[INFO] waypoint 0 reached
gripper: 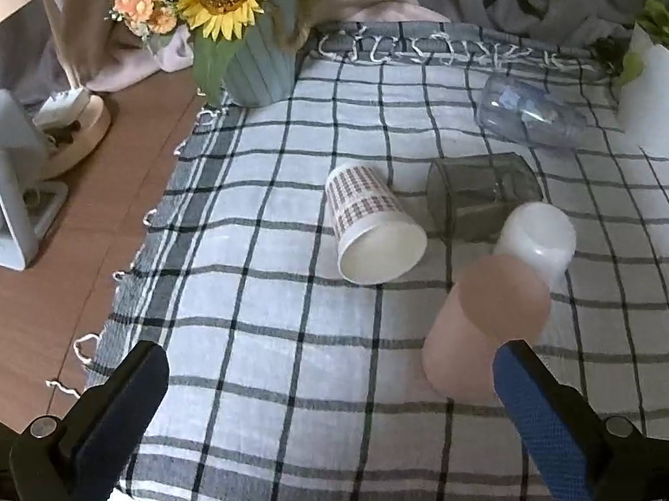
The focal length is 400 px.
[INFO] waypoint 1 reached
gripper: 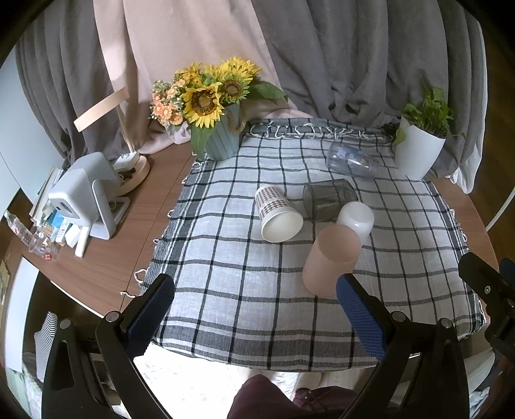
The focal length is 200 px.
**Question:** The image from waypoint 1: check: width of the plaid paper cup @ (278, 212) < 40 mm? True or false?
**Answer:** false

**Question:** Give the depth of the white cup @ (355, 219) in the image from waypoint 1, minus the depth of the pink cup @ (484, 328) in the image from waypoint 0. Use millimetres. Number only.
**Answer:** 93

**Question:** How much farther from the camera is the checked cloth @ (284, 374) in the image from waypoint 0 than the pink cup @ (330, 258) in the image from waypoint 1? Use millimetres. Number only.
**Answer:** 84

